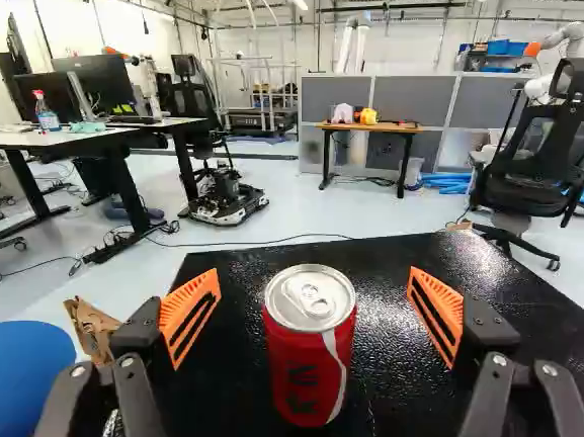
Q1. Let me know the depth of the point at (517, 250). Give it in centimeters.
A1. About 162.5 cm

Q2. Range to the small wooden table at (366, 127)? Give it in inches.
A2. About 89.0 in

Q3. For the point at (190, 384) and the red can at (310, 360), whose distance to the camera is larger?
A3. The point at (190, 384)

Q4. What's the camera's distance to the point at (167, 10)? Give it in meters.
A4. About 6.724 m

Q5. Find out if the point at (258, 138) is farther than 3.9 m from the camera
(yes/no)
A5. Yes

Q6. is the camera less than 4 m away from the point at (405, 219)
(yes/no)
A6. Yes

